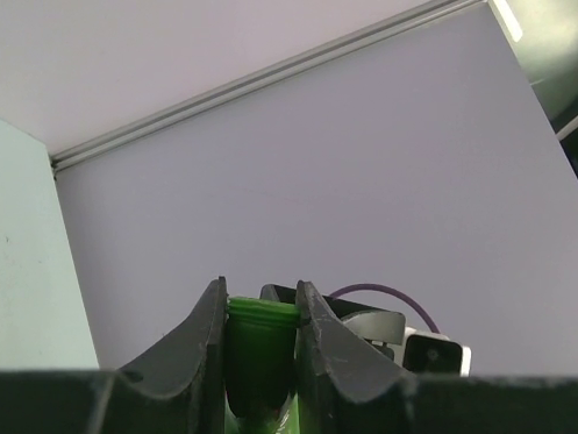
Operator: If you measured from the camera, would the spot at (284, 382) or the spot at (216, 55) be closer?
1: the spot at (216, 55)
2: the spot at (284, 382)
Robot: 2
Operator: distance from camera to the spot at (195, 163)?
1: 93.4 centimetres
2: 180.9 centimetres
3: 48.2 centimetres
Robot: 1
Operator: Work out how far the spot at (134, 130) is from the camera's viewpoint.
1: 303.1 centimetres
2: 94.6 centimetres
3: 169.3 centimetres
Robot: 2
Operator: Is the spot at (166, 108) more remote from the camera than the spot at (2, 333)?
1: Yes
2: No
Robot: 1
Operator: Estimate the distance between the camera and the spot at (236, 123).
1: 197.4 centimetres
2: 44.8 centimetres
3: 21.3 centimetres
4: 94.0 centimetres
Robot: 4
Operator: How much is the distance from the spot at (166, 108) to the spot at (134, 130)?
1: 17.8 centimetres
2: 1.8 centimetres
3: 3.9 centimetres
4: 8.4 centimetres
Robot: 4
